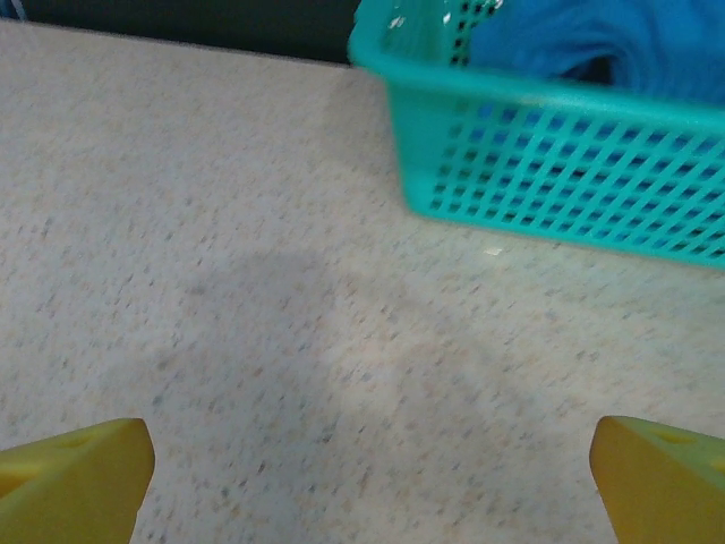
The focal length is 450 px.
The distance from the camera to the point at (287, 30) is 0.42 metres.
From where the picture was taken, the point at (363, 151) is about 0.32 metres away.
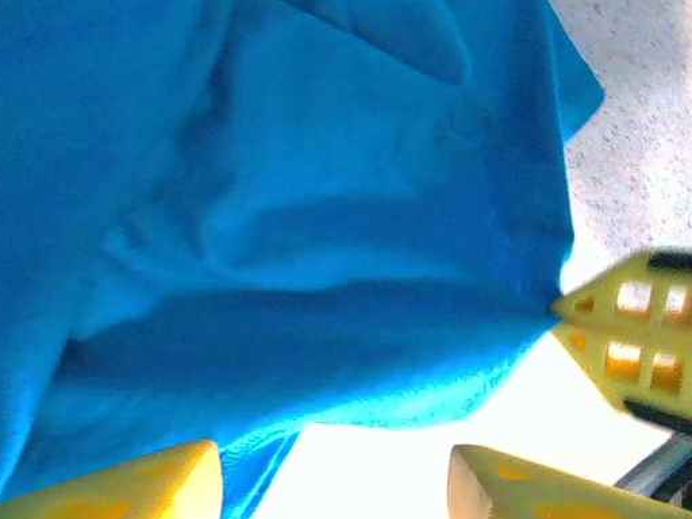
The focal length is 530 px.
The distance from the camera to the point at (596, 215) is 0.30 metres.
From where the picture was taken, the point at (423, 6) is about 0.20 metres away.
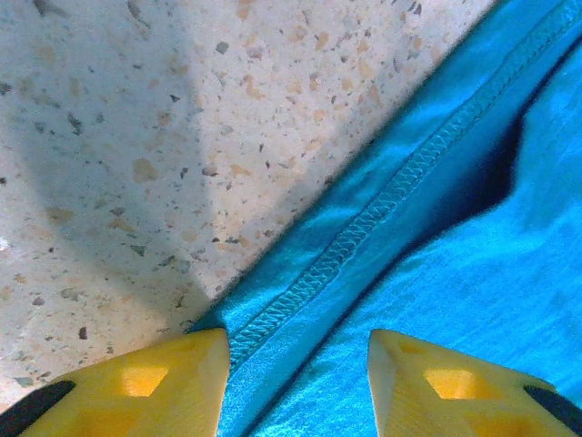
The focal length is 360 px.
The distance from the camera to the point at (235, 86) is 0.07 metres.
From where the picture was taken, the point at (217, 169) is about 0.07 metres away.
